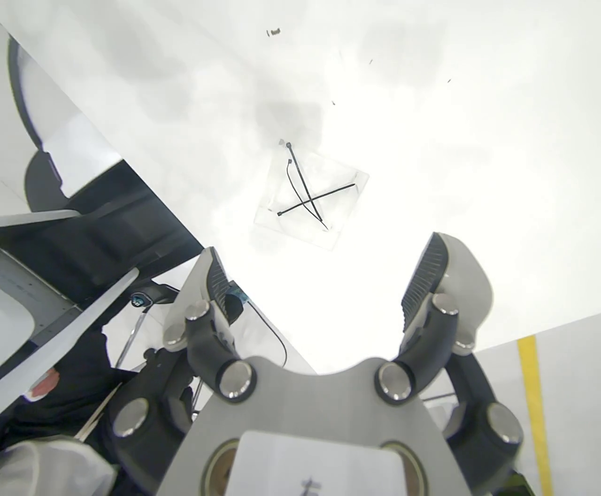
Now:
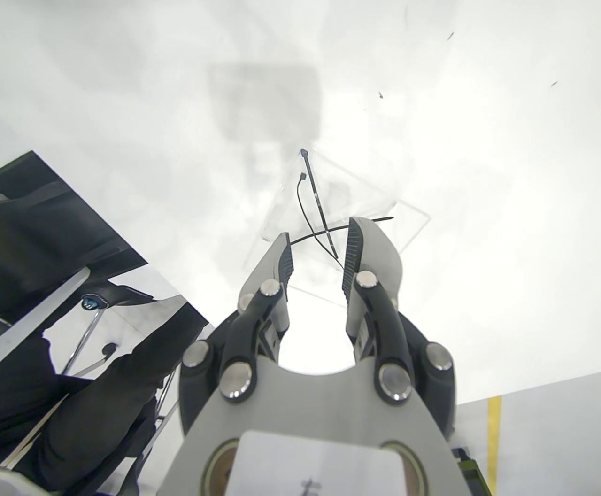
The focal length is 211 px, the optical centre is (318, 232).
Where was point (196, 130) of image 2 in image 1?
[219, 137]
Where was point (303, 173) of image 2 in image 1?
[289, 159]
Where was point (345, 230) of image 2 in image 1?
[325, 198]
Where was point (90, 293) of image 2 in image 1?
[138, 292]
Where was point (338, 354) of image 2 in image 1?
[336, 309]
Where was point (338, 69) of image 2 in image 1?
[303, 89]
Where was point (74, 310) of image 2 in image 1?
[120, 319]
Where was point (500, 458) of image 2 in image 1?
[549, 471]
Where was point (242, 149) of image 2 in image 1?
[248, 146]
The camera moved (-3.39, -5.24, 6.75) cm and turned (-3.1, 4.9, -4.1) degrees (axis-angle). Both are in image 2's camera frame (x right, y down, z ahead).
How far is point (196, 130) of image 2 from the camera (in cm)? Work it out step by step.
In image 1: (219, 137)
Lens distortion: small
Without the rotation = (219, 137) rotated by (3.1, -4.9, 4.1) degrees = (201, 110)
Disparity in y = 110 - 130 = -20 px
Pixels from centre = 110 - 232 = -122 px
Depth = (focal length × move down - pixels from centre × move ahead) / disparity = (211 × (-5.24) - (-122) × 6.75) / (-20) = (-1105.64 - (-823.5)) / (-20) = -282.14 / (-20) = 14.1 cm
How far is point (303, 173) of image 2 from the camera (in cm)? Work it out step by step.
In image 1: (289, 159)
Lens distortion: small
Without the rotation = (289, 159) rotated by (3.1, -4.9, 4.1) degrees = (275, 142)
Disparity in y = 142 - 173 = -31 px
Pixels from centre = 142 - 232 = -90 px
Depth = (focal length × move down - pixels from centre × move ahead) / disparity = (211 × (-5.24) - (-90) × 6.75) / (-31) = (-1105.64 - (-607.5)) / (-31) = -498.14 / (-31) = 16.1 cm
